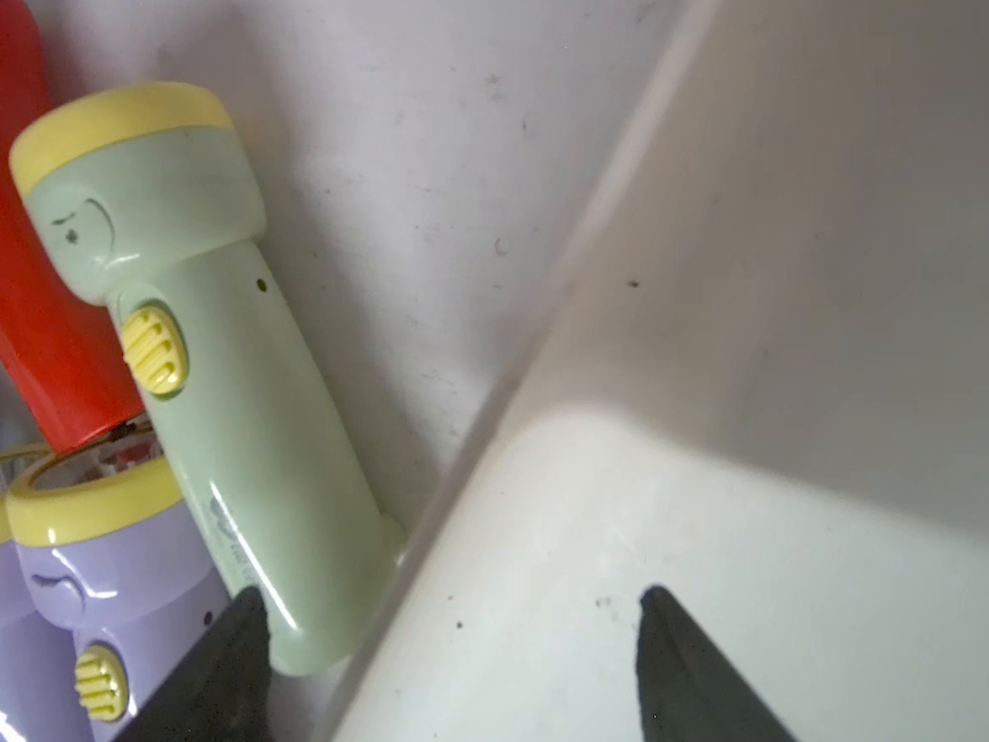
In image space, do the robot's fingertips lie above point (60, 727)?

Yes.

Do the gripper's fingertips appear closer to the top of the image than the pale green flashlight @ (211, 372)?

No.

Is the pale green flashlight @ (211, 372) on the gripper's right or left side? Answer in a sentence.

Aligning the TCP with the pale green flashlight @ (211, 372) requires a shift to the left.

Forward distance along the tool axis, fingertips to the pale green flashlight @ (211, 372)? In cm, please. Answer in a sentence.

Along the tool axis, the pale green flashlight @ (211, 372) sits beyond the tool tip by 3.4 centimetres.

